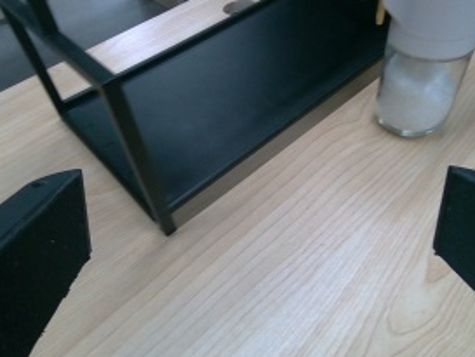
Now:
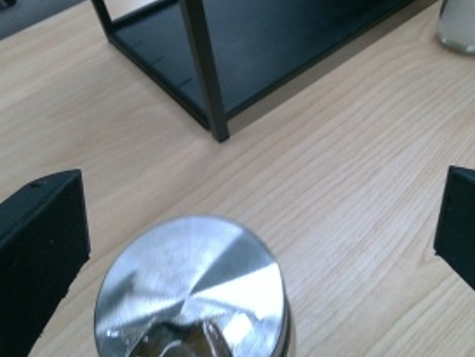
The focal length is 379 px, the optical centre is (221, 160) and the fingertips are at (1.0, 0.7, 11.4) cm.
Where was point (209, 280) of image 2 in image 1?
out of view
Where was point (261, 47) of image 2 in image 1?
[209, 131]
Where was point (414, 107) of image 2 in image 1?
[356, 193]
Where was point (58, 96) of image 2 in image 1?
[6, 182]
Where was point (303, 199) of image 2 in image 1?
[248, 299]
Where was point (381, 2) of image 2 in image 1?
[324, 81]
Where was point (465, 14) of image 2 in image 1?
[397, 103]
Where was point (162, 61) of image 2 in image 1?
[112, 146]
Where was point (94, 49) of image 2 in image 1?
[47, 128]
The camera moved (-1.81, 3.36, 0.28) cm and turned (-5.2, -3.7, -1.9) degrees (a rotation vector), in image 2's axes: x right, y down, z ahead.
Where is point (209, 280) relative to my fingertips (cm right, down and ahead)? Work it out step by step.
In image 1: out of view, so can't triangulate
Depth ~ 13.3 cm
Right of the camera = (x - centre x) * depth / focal length = (209 - 221) * 13.3 / 379 = -0.4 cm
Down from the camera = (y - centre y) * depth / focal length = (280 - 160) * 13.3 / 379 = 4.2 cm
Offset = (right, down, depth) - fingertips = (-0.4, 4.2, 13.3) - (1.0, 0.7, 11.4) = (-1.4, 3.5, 1.9) cm
Between the fingers? no
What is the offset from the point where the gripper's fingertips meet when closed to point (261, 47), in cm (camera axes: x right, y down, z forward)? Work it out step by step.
In image 1: (209, 131)
Lens distortion: small
With the camera's turn undone = (209, 131) rotated by (5.2, 3.7, 1.9) degrees = (235, 96)
Shift in y = 96 - 47 = 49 px
Pixels from centre = 96 - 160 = -64 px
Depth = (focal length * move down - pixels from centre * move ahead) / shift = (379 * 3.36 - (-64) * 0.28) / 49 = (1273.44 - (-17.92)) / 49 = 1291.36 / 49 = 26.4 cm
Right of the camera = (x - centre x) * depth / focal length = (261 - 221) * 26.4 / 379 = 2.8 cm
Down from the camera = (y - centre y) * depth / focal length = (47 - 160) * 26.4 / 379 = -7.9 cm
Offset = (right, down, depth) - fingertips = (2.8, -7.9, 26.4) - (1.0, 0.7, 11.4) = (1.8, -8.6, 15.0) cm
Between the fingers? no
